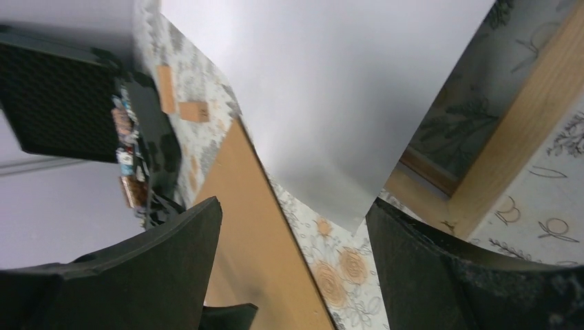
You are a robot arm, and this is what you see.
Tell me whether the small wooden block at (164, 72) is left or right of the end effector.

left

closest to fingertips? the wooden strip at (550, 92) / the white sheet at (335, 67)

the white sheet

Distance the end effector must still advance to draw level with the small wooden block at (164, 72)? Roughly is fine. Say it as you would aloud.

thirty-four centimetres

